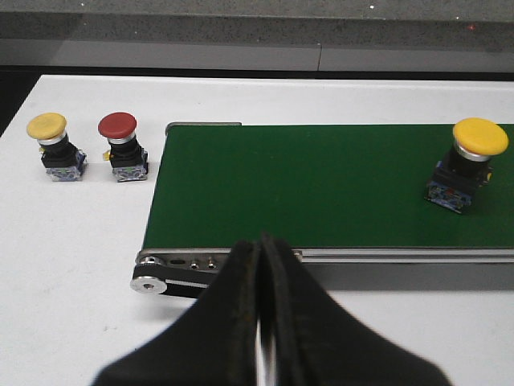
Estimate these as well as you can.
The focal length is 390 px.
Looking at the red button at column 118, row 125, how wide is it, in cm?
3.7 cm

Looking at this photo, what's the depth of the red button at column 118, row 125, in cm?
40.7 cm

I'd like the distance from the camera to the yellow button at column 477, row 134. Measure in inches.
12.2 in

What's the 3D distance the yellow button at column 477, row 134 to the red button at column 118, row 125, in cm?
32.8 cm

